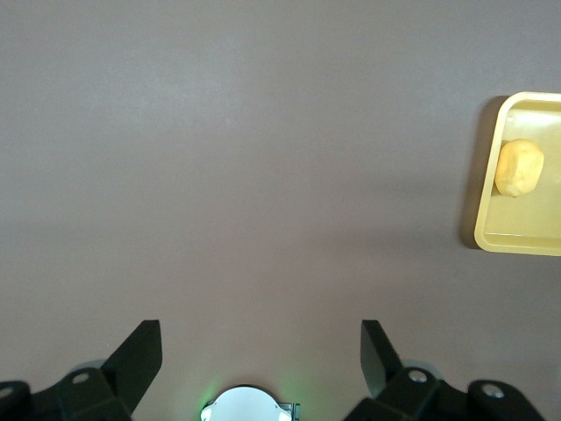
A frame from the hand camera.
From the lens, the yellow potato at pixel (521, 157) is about 20.9 inches away.
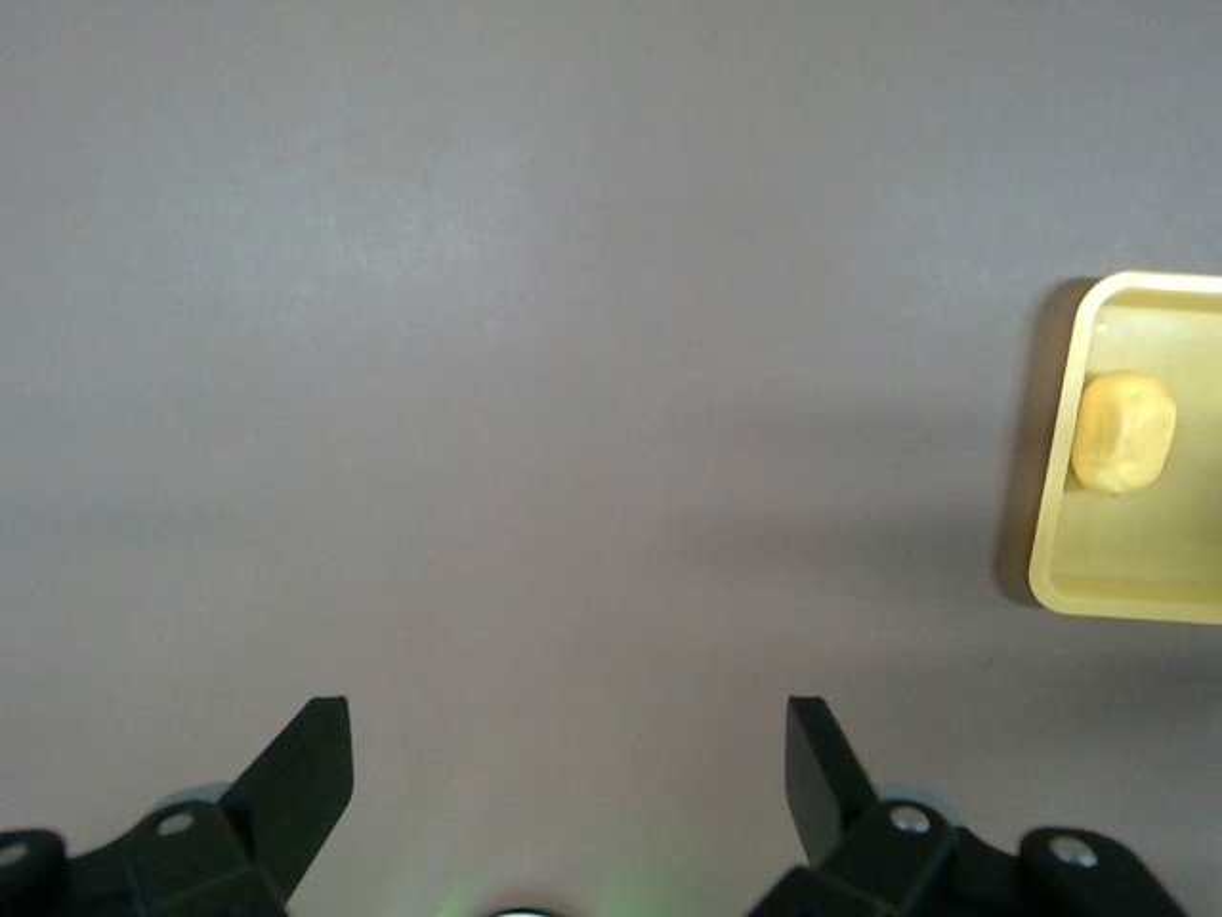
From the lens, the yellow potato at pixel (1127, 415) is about 20.9 inches away.
